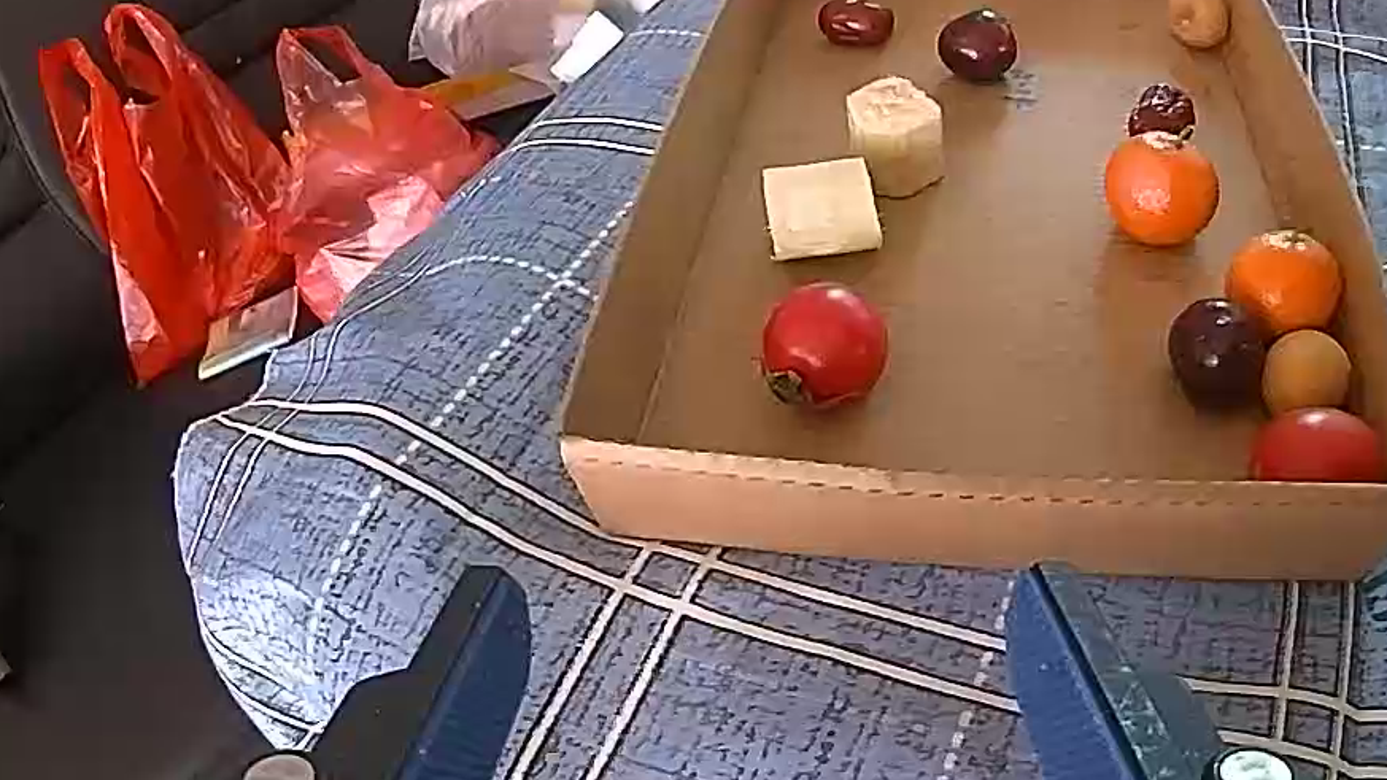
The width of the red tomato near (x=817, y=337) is 3.3 cm.
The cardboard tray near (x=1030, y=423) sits 24.7 cm from the camera.
